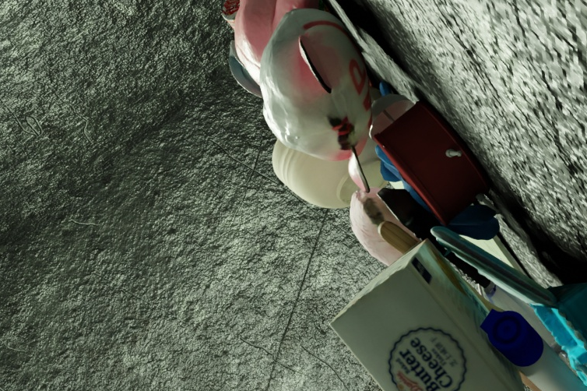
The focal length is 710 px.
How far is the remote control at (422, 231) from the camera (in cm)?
62.9
